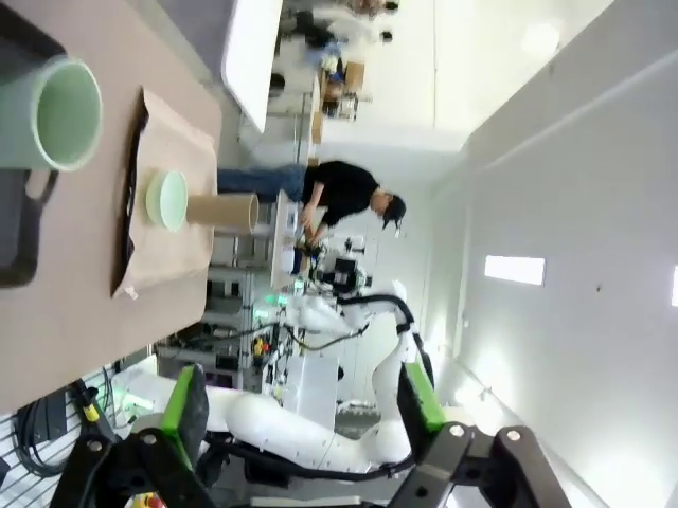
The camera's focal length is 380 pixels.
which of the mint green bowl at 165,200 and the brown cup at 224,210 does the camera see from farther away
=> brown cup
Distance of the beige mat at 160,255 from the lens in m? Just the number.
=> 0.7
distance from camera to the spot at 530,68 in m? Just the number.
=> 3.4
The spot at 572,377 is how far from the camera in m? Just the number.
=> 1.8
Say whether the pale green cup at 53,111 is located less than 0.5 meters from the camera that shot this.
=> yes
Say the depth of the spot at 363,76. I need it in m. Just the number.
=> 3.9
